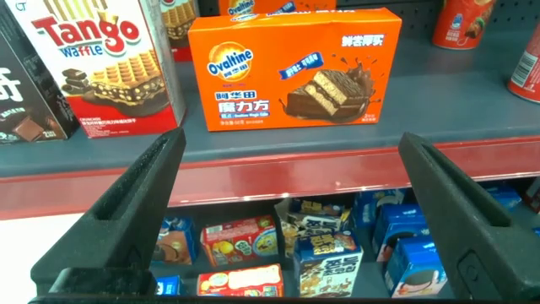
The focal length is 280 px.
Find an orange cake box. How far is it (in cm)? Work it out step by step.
Pixel: (293, 67)
Edges: (197, 74), (391, 64)
Size in the image = √((391 - 197)² + (74 - 64)²) = 194 px
Actual size ≈ 17.3 cm
Distance = focal length · actual size / size in the image = 280 · 17.3 / 194 = 25.0 cm
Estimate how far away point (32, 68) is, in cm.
24.2
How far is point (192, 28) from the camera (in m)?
0.23
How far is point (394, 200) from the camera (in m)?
0.60
